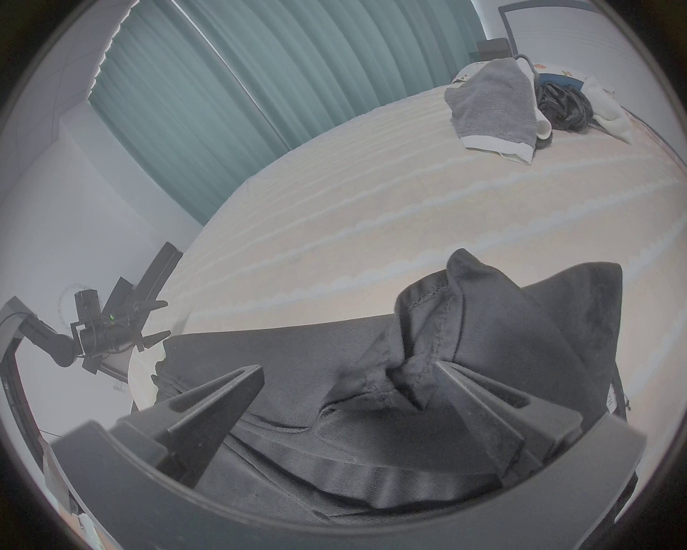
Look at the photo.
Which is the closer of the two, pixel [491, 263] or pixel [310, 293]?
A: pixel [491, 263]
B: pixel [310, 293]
A
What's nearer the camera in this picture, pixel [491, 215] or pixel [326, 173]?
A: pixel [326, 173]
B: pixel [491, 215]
B
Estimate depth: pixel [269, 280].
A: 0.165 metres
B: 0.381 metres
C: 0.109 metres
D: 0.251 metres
D
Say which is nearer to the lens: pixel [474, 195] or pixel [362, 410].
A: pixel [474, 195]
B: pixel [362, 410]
B
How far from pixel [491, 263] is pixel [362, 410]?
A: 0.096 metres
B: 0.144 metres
B
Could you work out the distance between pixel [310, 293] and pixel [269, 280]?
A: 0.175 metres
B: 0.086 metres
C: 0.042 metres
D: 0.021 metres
B
